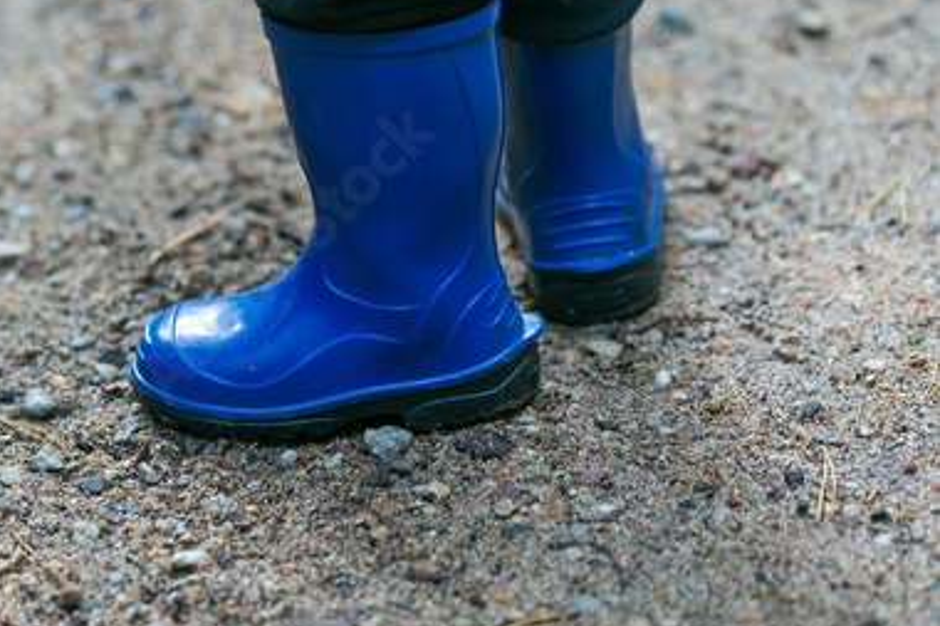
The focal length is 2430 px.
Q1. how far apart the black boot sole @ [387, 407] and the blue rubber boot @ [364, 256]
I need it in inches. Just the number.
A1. 2.9

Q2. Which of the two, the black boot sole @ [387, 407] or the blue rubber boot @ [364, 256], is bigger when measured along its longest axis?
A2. blue rubber boot

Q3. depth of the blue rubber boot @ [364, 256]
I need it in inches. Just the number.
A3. 41.0

